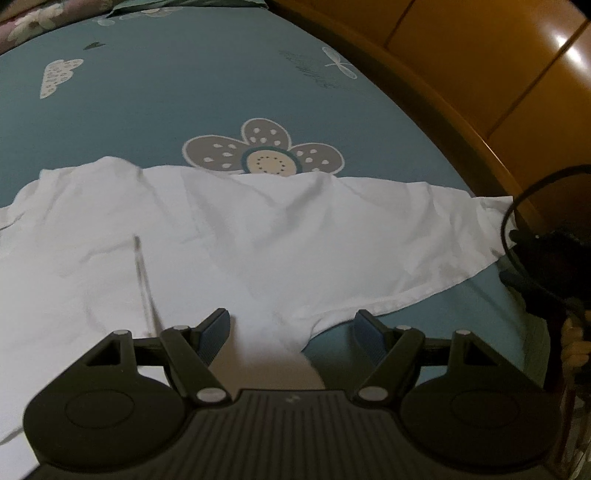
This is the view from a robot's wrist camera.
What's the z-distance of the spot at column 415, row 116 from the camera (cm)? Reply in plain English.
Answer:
The camera is 39.8 cm from the spot at column 415, row 116.
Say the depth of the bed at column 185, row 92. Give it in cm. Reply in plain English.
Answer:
The bed at column 185, row 92 sits about 26.7 cm away.
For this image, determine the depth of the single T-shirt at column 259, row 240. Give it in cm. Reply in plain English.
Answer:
I'd estimate 20.2 cm.
